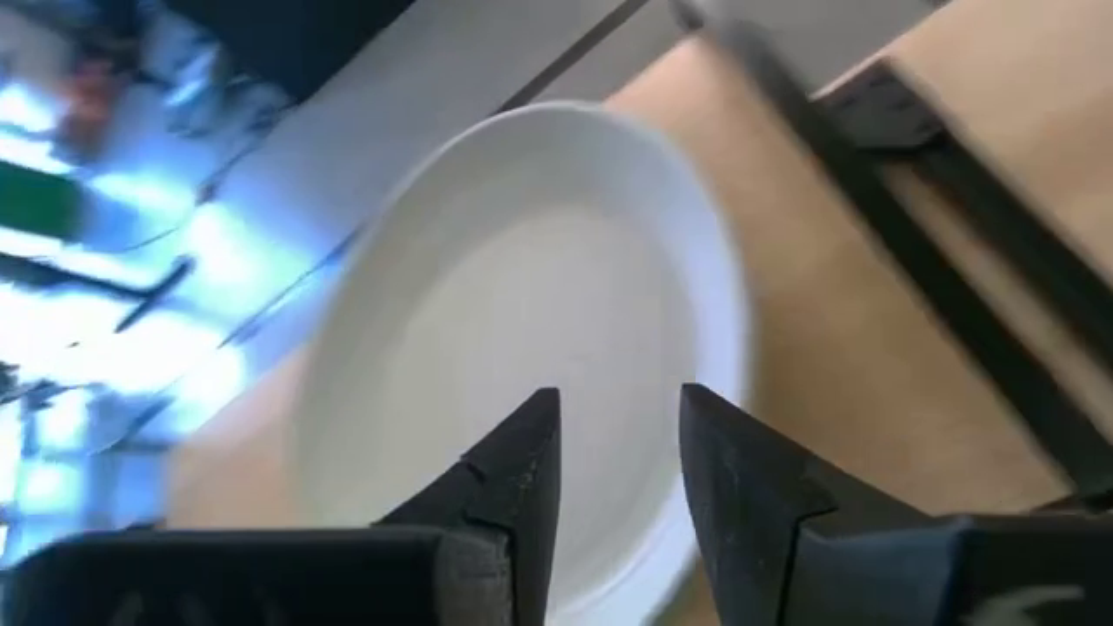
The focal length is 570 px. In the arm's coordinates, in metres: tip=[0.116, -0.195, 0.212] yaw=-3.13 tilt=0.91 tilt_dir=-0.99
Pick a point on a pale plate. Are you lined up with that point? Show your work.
Pale plate: at (546, 272)
Going straight down, the gripper lands at: (753, 453)
Error right in the picture: about -0.075 m
Error up in the picture: about 0.079 m
Picture right, in the arm's axes = (cos(yaw), sin(yaw)) = (cos(-3.13), sin(-3.13)) = (-1.000, -0.012)
Picture up, in the arm's axes = (-sin(yaw), cos(yaw)) = (0.012, -1.000)
Move = error right * picture right + error up * picture up = -0.075 * (-1.000, -0.012) + 0.079 * (0.012, -1.000) = (0.076, -0.078) m
Target = tip + move = (0.116, -0.195) + (0.076, -0.078) = (0.192, -0.273) m
Distance to move = sqrt(0.076^2 + (-0.078)^2) = 0.109 m
Lined up (within 0.02 m)? 0.109 >= 0.02, so no
